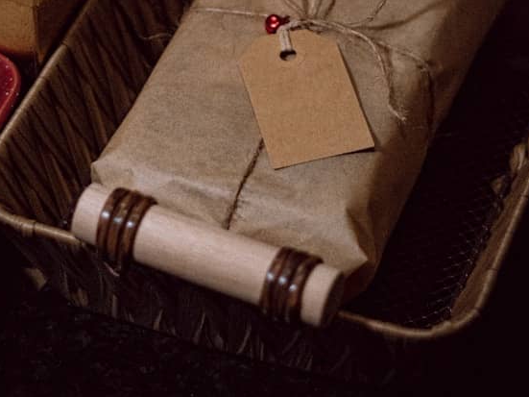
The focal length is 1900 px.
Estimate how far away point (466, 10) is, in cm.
110.9
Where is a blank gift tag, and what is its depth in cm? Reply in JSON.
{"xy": [302, 99], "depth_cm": 104.1}
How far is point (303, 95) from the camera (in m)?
1.042
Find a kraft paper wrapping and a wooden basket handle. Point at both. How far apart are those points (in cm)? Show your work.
Kraft paper wrapping: at (213, 99), depth ≈ 105.3 cm
Wooden basket handle: at (207, 255), depth ≈ 94.6 cm
Difference across the image ≈ 6.7 cm
Depth difference = 105.3 - 94.6 = 10.7 cm
Distance = √(difference across the image² + depth difference²) = √(6.7² + 10.7²) = 12.6 cm
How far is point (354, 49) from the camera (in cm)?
106.8
